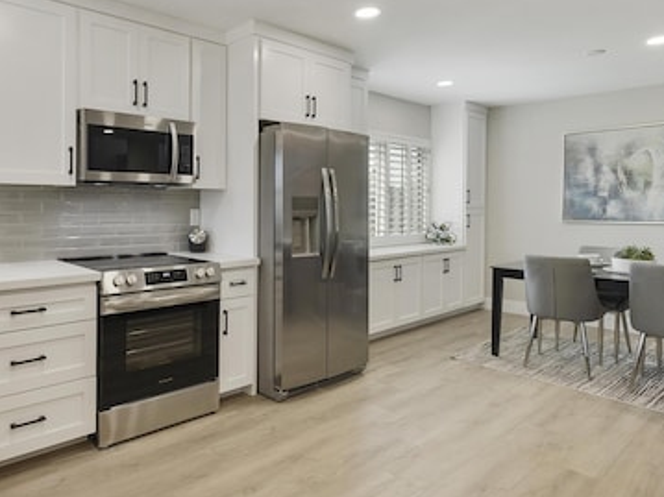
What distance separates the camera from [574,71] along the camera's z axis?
4890 millimetres

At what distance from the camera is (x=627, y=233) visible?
5826mm

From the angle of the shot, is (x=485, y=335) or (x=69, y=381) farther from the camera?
(x=485, y=335)

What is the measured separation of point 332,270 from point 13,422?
211cm

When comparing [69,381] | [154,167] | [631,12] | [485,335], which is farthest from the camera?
[485,335]

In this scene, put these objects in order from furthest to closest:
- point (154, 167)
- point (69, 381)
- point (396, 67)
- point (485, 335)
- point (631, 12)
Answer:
1. point (485, 335)
2. point (396, 67)
3. point (631, 12)
4. point (154, 167)
5. point (69, 381)

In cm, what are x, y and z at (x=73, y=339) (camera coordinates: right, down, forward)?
(-130, 46, 233)

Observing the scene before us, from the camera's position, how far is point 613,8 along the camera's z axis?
3.37 meters

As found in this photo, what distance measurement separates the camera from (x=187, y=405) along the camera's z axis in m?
2.86

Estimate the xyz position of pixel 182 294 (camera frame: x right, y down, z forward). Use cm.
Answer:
(-87, 26, 276)

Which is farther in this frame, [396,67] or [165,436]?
[396,67]

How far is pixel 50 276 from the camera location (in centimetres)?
222

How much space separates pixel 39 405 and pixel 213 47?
8.10ft

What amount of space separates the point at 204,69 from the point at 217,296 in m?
1.55

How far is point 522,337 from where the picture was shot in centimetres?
538

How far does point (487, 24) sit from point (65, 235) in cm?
314

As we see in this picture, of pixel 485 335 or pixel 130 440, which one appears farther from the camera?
pixel 485 335

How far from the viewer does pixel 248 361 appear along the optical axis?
332 cm

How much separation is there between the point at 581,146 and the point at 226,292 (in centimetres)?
456

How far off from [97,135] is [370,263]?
274cm

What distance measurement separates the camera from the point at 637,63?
187 inches

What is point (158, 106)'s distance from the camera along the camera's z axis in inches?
115

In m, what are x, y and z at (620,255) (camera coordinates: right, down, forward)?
(2.18, 0.03, 4.46)
